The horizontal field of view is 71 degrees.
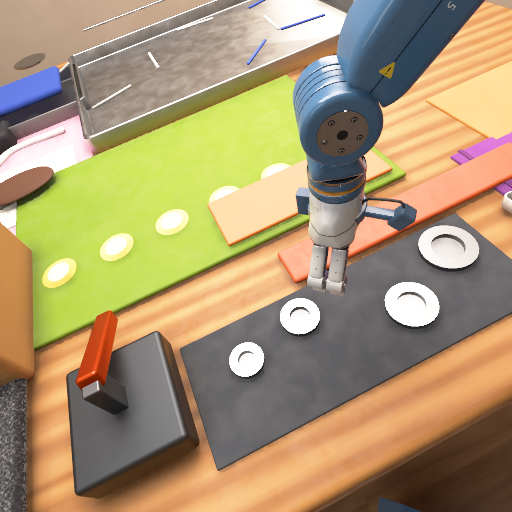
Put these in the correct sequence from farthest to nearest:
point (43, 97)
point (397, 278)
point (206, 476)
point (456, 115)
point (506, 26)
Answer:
1. point (43, 97)
2. point (506, 26)
3. point (456, 115)
4. point (397, 278)
5. point (206, 476)

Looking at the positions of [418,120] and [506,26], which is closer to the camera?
[418,120]

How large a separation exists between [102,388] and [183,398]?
12.5 cm

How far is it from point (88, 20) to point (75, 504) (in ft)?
9.43

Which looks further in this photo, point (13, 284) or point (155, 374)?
point (13, 284)

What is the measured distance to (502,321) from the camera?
0.54 m

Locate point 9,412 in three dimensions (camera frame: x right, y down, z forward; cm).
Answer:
(-39.3, 24.9, 57.3)

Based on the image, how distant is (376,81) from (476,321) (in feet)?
1.42

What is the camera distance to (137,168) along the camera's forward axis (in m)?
0.94

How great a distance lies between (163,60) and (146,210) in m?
0.82

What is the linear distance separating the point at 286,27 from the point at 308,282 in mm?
1218

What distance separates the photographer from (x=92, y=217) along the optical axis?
859mm

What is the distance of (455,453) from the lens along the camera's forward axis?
1.05 meters

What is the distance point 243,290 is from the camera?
66.5cm

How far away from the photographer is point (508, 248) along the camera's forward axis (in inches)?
24.04

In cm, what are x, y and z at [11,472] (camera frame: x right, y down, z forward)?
(-35.0, 31.0, 51.5)

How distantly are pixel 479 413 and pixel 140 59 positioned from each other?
153.2 centimetres

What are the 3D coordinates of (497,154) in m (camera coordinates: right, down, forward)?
(0.485, -0.204, 0.723)

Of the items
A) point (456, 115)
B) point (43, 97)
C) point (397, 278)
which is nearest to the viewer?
point (397, 278)

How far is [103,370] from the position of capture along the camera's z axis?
1.564ft

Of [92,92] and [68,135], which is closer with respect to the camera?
[68,135]

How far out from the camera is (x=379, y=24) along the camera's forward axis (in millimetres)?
238

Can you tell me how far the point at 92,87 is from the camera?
1.33 m
